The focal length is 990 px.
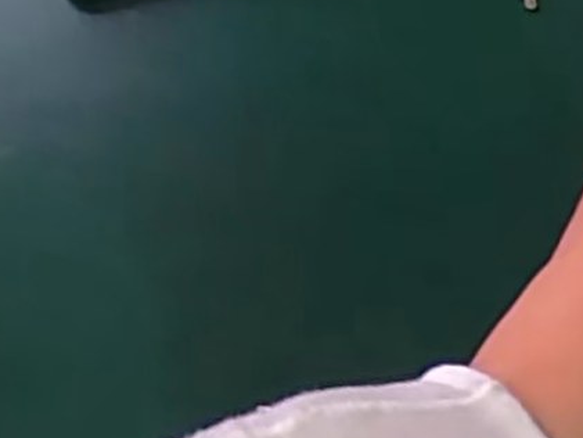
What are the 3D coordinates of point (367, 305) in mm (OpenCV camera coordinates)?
(28, 32, 363)

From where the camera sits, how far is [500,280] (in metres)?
0.355

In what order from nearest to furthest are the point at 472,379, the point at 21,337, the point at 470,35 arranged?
1. the point at 472,379
2. the point at 21,337
3. the point at 470,35

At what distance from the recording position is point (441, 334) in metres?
0.357

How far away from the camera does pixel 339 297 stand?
0.365 metres

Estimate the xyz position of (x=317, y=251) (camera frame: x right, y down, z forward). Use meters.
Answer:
(0.010, 0.012, 0.370)

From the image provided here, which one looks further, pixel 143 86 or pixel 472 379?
pixel 143 86

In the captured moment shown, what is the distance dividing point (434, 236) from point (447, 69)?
0.219 ft

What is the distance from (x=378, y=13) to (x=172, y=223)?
114 millimetres

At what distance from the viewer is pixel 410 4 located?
383mm

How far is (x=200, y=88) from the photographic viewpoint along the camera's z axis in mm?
376

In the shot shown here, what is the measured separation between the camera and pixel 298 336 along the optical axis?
1.188 ft

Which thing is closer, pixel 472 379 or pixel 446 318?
pixel 472 379

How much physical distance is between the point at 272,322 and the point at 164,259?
44mm

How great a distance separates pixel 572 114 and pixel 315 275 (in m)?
0.115

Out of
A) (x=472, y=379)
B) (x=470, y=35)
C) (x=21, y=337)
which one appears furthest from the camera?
(x=470, y=35)

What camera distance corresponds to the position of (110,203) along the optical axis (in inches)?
14.25

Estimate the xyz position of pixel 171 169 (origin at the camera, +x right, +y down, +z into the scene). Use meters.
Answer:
(-0.044, -0.018, 0.370)

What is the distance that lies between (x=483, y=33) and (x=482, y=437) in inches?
8.06

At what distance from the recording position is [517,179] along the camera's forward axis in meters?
0.368

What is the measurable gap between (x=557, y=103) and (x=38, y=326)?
203 millimetres

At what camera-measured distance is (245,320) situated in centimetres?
36.3

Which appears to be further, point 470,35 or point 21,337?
point 470,35
